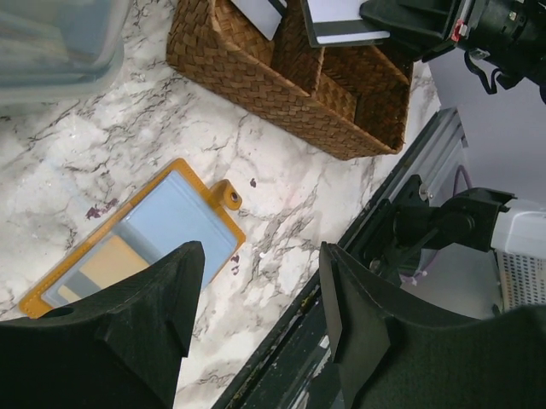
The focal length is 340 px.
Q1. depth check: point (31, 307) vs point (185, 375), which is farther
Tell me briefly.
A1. My answer is point (185, 375).

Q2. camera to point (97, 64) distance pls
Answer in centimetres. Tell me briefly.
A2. Depth: 14.3 centimetres.

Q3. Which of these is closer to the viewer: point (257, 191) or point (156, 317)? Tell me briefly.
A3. Point (156, 317) is in front.

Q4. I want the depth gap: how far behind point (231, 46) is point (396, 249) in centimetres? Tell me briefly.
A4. Estimated 26.5 centimetres.

